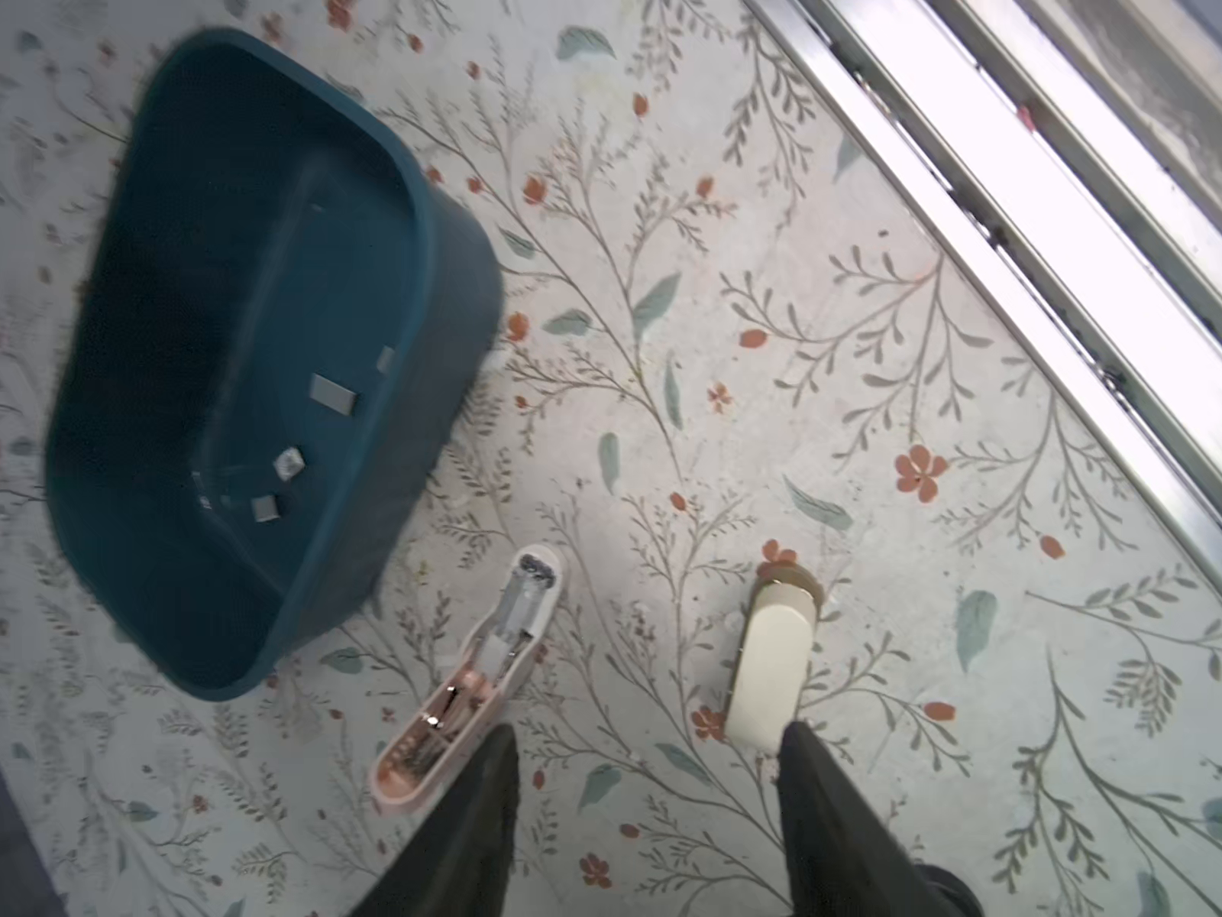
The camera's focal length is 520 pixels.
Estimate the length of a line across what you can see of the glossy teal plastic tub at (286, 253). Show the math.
Real size ≈ 24.6 cm
Edges: (130, 636), (366, 112)
Size in pixels = √((366 - 130)² + (636 - 112)²) = 575 px
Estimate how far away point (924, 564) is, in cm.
19.7
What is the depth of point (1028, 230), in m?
0.18
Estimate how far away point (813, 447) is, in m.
0.21
